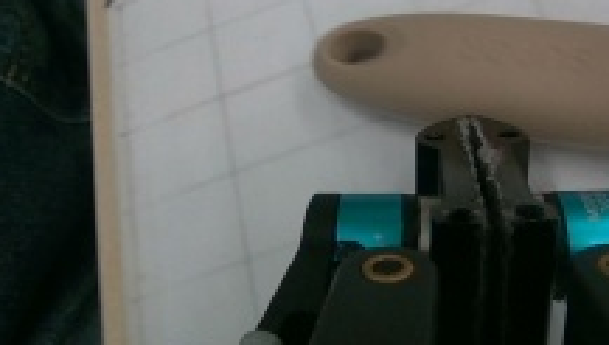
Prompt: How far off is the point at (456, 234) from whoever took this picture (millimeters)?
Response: Roughly 71 mm.

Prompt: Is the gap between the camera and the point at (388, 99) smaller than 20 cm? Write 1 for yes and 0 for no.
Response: 1

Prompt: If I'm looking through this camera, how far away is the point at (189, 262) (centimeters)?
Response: Roughly 12.8 cm.

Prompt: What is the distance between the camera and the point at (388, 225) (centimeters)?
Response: Roughly 7.7 cm.

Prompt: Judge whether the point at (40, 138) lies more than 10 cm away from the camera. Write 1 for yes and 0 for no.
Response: 1

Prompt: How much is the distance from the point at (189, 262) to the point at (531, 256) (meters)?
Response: Roughly 0.077 m.

